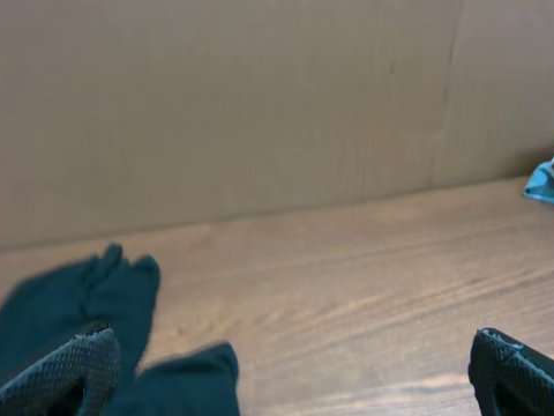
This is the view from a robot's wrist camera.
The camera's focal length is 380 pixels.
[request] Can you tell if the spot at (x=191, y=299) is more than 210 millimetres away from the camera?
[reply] Yes
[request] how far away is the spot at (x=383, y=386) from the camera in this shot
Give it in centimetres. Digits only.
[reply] 33.7
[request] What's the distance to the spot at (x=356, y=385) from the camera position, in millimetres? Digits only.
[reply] 341
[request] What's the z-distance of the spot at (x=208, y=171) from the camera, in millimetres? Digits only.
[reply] 614
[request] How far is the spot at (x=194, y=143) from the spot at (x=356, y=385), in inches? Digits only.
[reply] 16.2
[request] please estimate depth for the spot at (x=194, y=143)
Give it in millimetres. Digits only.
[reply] 586
